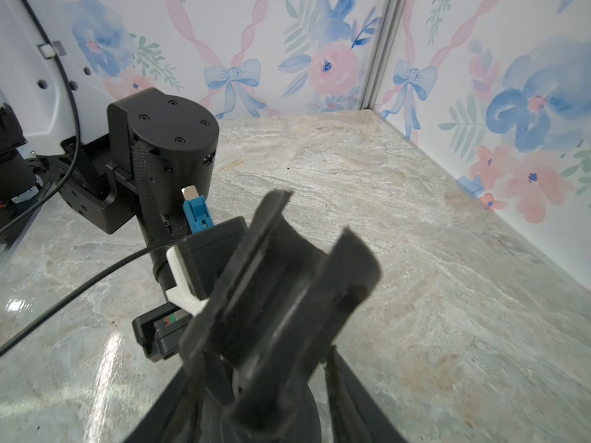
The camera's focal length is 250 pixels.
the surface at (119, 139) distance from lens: 15 centimeters
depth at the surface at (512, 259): 38 centimeters
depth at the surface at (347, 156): 52 centimeters
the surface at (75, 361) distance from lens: 22 centimeters
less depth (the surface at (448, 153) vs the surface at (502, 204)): the surface at (502, 204)
